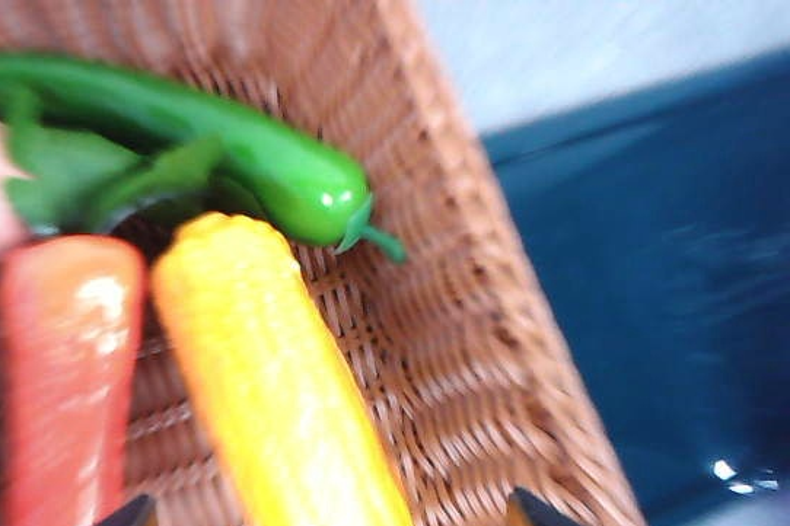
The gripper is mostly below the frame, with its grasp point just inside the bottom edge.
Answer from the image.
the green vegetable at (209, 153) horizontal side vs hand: Left.
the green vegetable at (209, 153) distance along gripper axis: 11.0 centimetres.
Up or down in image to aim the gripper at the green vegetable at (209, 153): Up.
